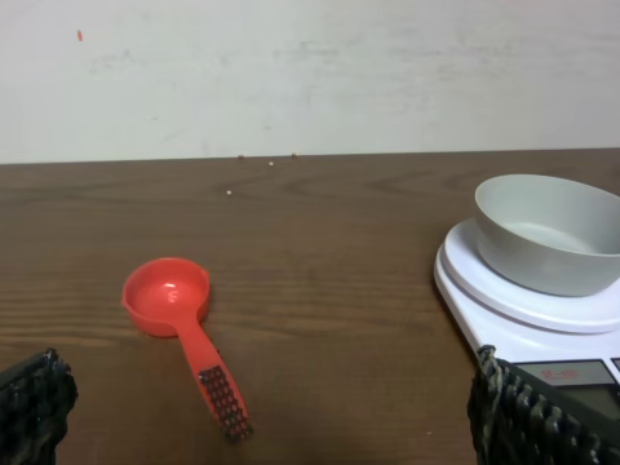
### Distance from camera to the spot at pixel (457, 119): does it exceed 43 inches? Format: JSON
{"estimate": false}

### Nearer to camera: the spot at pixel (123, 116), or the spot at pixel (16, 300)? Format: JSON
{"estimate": "spot at pixel (16, 300)"}

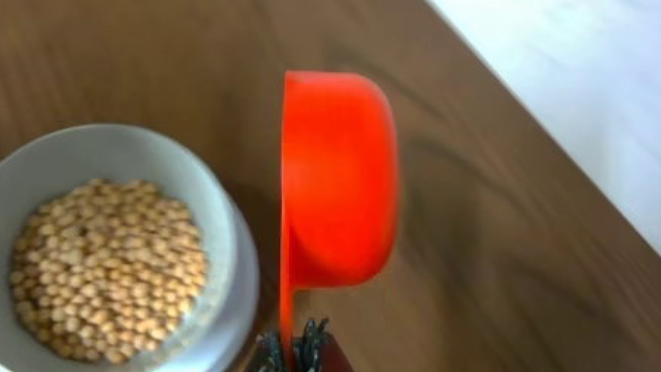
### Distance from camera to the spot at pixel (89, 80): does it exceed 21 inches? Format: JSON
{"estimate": false}

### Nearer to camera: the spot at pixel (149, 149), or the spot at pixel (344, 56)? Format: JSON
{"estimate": "spot at pixel (149, 149)"}

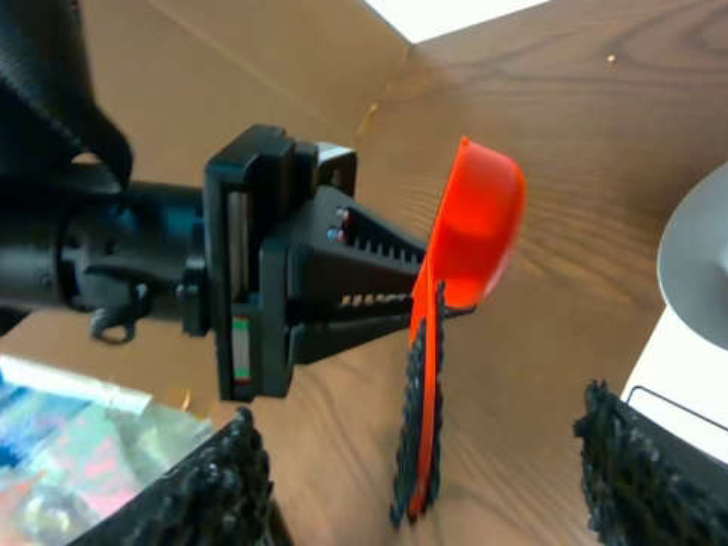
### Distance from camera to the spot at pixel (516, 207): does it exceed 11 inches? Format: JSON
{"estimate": false}

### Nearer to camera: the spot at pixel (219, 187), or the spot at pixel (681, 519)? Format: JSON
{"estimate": "spot at pixel (681, 519)"}

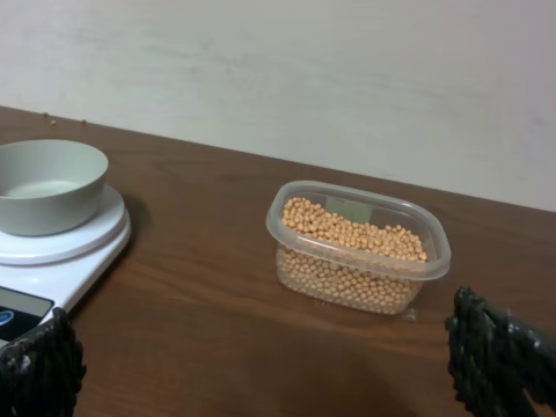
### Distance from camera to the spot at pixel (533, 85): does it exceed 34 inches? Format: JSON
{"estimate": false}

